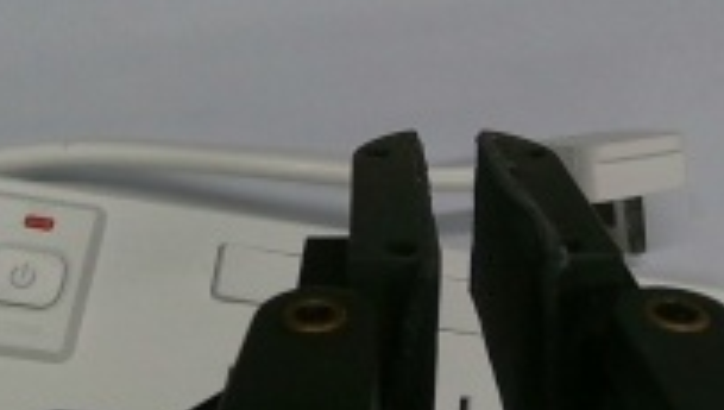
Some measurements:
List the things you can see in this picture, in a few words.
Black gripper jaws, white power strip, white cable, plug
i need the depth for the spot at x=337, y=176
Report lengths in inches.
8.2 inches
For this image, determine the depth of the plug at x=622, y=158. Report lengths in inches.
8.2 inches
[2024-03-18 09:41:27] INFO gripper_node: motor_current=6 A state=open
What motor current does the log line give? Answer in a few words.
6 A
I'd like the distance from the camera to the spot at x=711, y=205. Report lengths in inches.
9.7 inches
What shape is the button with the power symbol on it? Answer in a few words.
A rounded rectangle
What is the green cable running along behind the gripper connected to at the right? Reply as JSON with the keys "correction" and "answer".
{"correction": "The cable is white, not green.", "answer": "It seems to lead to a white plug-like block."}
What's the 3D distance the plug at x=622, y=158 to the spot at x=1, y=212 (inches)?
6.3 inches
